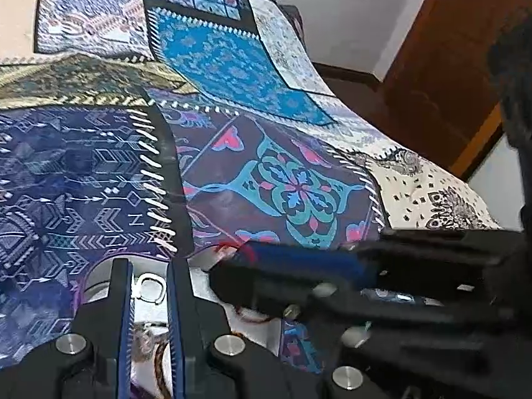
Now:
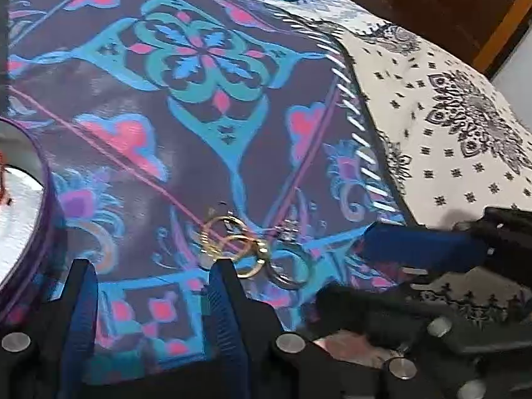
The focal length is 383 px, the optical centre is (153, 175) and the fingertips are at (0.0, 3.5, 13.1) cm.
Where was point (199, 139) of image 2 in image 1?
[303, 247]
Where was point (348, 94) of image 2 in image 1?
[377, 213]
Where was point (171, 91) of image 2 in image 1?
[287, 217]
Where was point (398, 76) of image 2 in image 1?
[407, 195]
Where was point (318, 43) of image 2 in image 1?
[358, 176]
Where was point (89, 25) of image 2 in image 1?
[232, 165]
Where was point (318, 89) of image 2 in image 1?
[362, 211]
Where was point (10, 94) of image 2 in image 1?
[189, 211]
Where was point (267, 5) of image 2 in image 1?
[318, 141]
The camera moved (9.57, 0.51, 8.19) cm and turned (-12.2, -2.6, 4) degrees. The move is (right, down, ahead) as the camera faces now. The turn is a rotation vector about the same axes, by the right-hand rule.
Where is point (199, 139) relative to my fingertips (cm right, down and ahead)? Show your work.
Same point in image 1: (303, 247)
Lens distortion: too large to triangulate
Depth ≈ 16.3 cm
Right of the camera = (x - centre x) × depth / focal length = (199 - 153) × 16.3 / 383 = 2.0 cm
Down from the camera = (y - centre y) × depth / focal length = (139 - 175) × 16.3 / 383 = -1.5 cm
Offset = (right, down, depth) - fingertips = (2.0, -1.5, 16.3) - (0.0, 3.5, 13.1) = (2.0, -5.0, 3.2) cm
If I closed now, would that point be between the fingertips? no
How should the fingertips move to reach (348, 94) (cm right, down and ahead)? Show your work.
Same point in image 1: (377, 213)
Lens distortion: too large to triangulate
Depth ≈ 20.1 cm
Right of the camera ≈ 11.5 cm
Down from the camera ≈ -4.7 cm
Offset = (right, down, depth) - fingertips = (11.5, -4.7, 20.1) - (0.0, 3.5, 13.1) = (11.5, -8.2, 7.0) cm
If I closed now, would that point be between the fingertips? no
